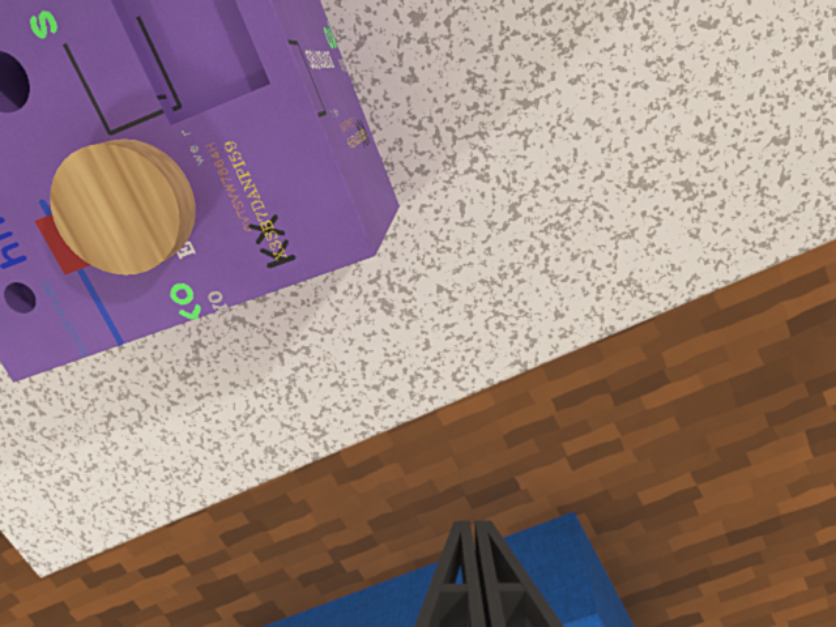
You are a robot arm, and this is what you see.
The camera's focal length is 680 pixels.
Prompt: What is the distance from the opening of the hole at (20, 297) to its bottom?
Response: 0.4in

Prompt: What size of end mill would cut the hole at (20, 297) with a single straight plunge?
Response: 0.4in

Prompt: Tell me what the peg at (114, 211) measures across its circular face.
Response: 1.6in

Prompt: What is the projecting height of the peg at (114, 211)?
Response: 0.5in

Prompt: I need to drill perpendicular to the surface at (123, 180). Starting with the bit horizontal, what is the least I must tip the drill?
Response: 90 degrees

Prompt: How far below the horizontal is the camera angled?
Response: 69 degrees

